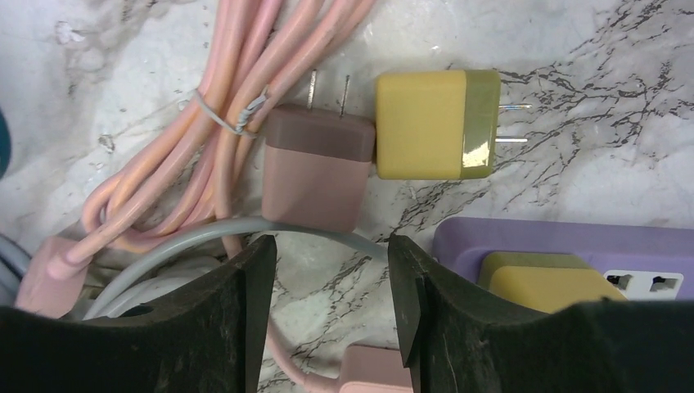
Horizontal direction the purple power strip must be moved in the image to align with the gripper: left.
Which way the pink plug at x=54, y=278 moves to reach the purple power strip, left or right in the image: right.
